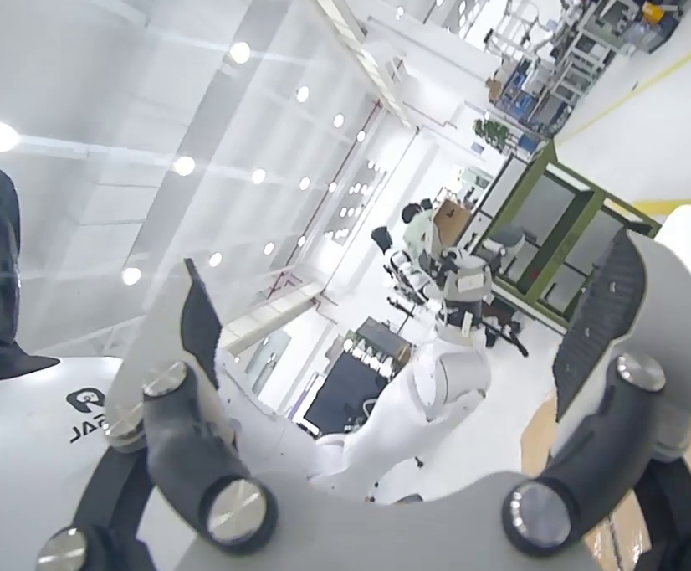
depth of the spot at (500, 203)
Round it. Roughly 2.00 metres.
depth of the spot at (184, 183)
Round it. Roughly 4.64 metres.
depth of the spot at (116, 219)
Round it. Roughly 4.24 metres.
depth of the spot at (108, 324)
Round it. Roughly 4.99 metres.
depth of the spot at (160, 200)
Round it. Roughly 4.54 metres.
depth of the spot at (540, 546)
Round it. Roughly 0.05 metres.
